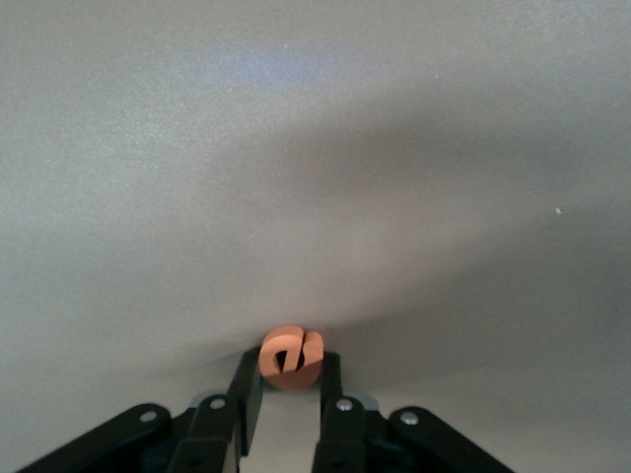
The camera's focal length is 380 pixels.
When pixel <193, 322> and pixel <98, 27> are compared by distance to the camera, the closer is pixel <98, 27>.
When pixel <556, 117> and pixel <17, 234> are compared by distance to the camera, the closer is pixel <556, 117>.
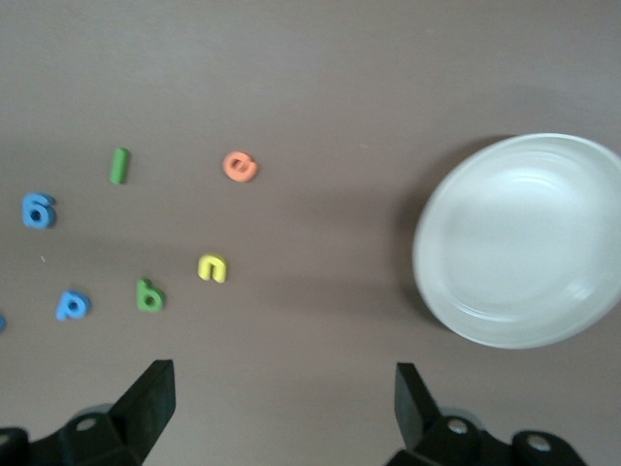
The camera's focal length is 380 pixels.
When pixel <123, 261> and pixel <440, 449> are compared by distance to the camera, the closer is pixel <440, 449>.
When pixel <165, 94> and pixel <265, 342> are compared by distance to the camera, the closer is pixel <165, 94>.
